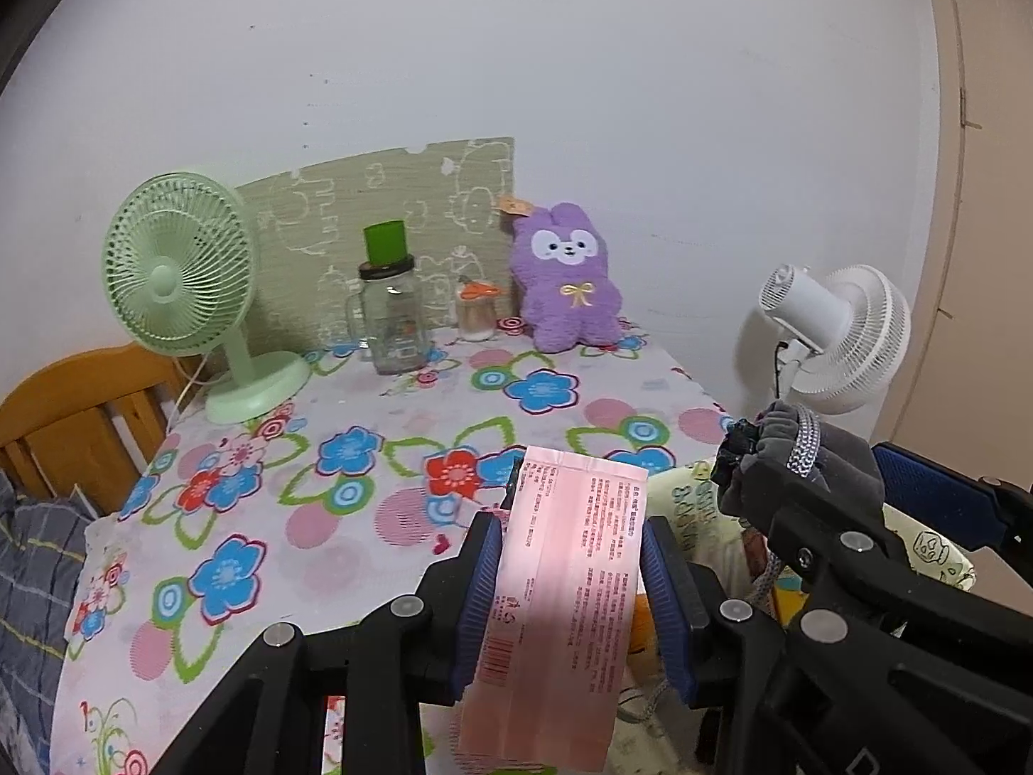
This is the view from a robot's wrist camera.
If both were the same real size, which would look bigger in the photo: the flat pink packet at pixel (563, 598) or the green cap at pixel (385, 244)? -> The flat pink packet.
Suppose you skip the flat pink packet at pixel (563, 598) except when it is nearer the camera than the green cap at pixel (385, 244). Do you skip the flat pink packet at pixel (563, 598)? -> No.
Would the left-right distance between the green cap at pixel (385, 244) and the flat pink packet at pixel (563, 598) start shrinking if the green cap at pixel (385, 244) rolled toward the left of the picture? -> No.
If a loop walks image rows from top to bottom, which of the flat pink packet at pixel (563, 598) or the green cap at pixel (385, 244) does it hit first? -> The green cap.
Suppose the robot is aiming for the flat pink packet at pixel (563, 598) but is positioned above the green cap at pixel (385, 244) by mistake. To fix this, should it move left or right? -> Right.
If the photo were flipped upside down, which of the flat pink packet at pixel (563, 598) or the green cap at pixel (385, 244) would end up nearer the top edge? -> The flat pink packet.
